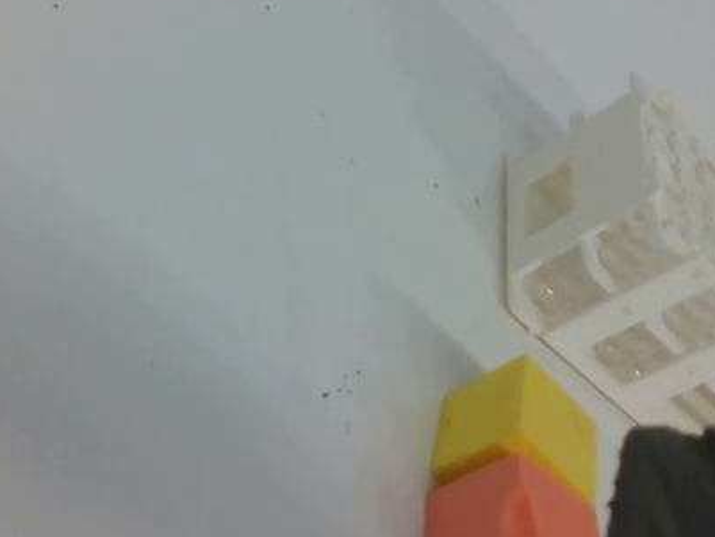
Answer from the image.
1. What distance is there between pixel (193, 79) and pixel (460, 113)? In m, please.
0.166 meters
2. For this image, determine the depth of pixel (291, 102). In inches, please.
15.2 inches
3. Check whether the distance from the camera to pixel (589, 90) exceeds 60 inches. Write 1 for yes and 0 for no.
0
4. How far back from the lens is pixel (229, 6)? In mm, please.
398 millimeters
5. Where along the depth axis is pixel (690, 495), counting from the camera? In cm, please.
9.8 centimeters
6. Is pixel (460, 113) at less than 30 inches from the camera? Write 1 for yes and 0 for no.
1
